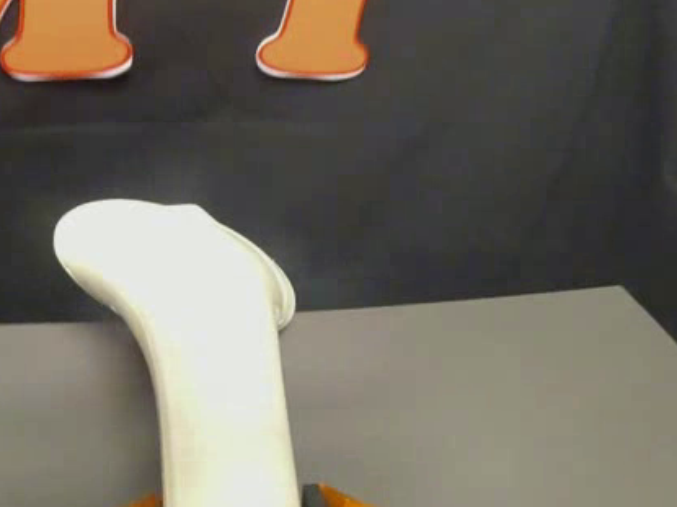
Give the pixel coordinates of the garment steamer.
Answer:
[214,462]

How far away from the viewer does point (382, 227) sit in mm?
925

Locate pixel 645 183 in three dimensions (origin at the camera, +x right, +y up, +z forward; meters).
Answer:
(0.605, 0.163, 0.915)

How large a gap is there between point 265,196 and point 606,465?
644 millimetres

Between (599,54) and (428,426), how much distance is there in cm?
93.8

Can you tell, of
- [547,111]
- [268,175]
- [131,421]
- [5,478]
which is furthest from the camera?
[547,111]

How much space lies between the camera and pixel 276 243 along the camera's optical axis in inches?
33.48

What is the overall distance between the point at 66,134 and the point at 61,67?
3.97 inches

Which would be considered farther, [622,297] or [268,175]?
[268,175]

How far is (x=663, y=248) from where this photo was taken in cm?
90.3

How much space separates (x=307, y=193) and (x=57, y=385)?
2.119 feet

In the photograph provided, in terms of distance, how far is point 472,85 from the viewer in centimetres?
80.5

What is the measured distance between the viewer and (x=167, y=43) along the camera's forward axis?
57.2cm

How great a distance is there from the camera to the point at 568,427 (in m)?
0.25

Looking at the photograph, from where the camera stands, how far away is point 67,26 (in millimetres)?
502

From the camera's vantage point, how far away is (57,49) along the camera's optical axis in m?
0.51

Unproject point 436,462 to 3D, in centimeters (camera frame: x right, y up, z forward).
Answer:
(4.6, -10.3, 21.7)

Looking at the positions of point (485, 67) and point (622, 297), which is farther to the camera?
point (485, 67)
